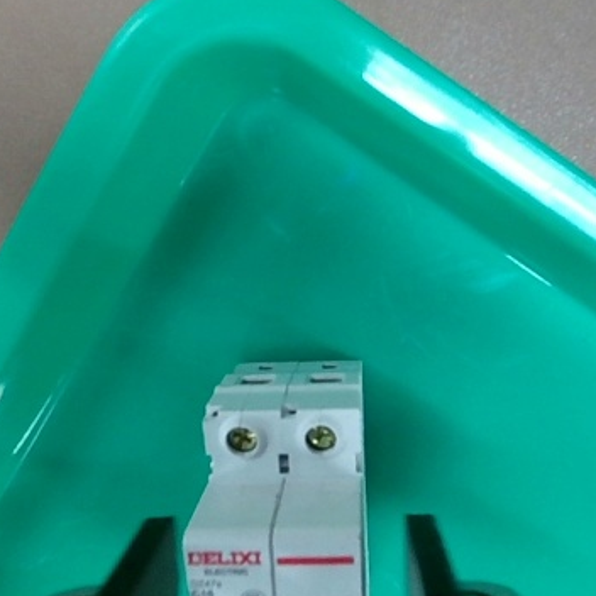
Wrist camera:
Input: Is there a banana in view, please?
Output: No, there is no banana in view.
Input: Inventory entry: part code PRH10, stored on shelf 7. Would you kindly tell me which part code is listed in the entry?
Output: The part code listed is PRH10.
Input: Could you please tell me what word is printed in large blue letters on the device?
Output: The large letters are actually red rather than blue, and they read DELIXI.
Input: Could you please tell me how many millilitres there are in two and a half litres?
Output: 2,500 millilitres.
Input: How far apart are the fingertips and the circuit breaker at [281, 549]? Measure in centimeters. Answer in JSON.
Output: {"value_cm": 3.4}
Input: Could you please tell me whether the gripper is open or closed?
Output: It is open.
